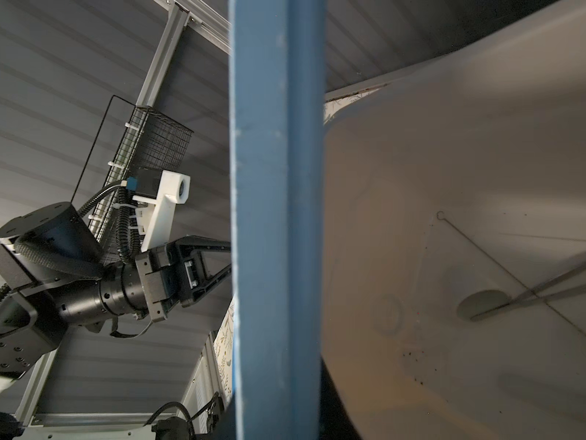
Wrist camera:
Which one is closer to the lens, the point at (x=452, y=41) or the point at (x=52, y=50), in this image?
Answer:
the point at (x=452, y=41)
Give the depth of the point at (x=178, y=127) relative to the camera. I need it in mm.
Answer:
about 567 millimeters
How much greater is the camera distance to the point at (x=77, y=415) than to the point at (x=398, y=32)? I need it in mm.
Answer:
about 261 millimeters
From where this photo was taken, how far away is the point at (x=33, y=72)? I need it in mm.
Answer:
about 468 millimeters
